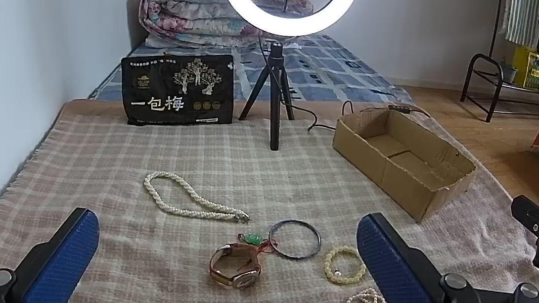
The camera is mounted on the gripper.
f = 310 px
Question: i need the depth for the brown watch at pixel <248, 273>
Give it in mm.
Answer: about 324 millimeters

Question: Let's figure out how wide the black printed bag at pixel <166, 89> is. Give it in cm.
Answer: about 14.4 centimeters

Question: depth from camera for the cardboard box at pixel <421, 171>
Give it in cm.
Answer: about 51.1 centimeters

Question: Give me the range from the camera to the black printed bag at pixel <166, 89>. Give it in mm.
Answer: about 638 millimeters

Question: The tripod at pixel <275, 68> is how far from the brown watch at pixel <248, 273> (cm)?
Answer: about 39.6 centimeters

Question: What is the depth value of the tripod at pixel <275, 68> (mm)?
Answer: about 596 millimeters

